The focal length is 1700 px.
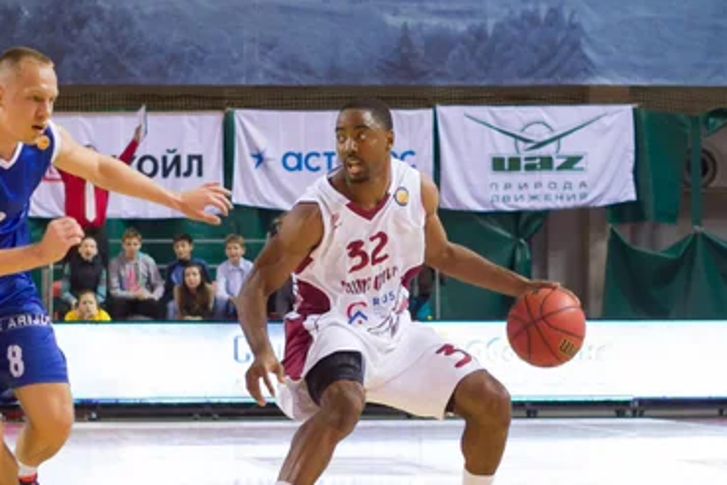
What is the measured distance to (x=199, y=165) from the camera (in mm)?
20577

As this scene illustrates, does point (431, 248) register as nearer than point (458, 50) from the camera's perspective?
Yes

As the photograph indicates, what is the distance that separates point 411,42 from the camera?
66.1ft

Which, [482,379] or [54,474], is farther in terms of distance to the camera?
[54,474]

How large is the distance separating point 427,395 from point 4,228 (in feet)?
5.85

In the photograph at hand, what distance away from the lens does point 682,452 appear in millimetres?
13285

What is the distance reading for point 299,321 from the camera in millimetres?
6914

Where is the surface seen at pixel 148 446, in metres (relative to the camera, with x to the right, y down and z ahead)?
(-1.81, 1.72, 14.39)

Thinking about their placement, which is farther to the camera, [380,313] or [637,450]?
[637,450]

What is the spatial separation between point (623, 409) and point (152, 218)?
627 cm

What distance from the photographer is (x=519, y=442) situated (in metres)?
14.5

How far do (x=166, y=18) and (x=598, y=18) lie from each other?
512 centimetres

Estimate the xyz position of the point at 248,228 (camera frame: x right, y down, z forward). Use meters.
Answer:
(-1.43, -0.17, 21.32)

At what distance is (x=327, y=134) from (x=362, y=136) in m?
13.9

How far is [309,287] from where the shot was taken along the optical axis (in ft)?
22.7

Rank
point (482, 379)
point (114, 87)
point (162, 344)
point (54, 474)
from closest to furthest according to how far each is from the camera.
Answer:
1. point (482, 379)
2. point (54, 474)
3. point (162, 344)
4. point (114, 87)

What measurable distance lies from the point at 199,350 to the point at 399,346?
11358mm

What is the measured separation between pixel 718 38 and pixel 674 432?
6.43 m

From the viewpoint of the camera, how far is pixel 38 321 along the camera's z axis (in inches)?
268

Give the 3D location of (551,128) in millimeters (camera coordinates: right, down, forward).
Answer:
(2311, -1404, 20875)

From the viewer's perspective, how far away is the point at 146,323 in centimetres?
1789

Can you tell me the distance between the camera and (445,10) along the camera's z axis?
66.1 feet

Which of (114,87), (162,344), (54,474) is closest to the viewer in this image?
(54,474)
